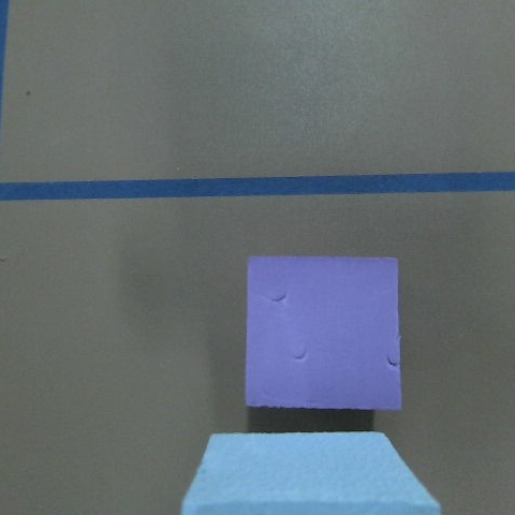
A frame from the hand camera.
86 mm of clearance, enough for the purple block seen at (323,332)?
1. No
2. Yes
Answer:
2
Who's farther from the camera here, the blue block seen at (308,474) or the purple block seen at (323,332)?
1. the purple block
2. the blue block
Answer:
1
